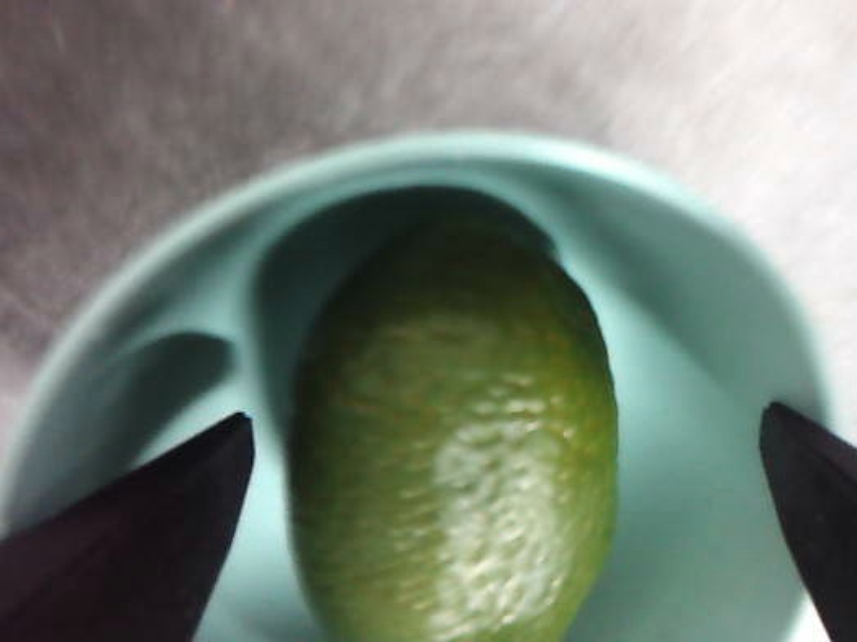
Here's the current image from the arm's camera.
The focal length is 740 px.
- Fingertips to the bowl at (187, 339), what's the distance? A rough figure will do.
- Distance is 59 mm.
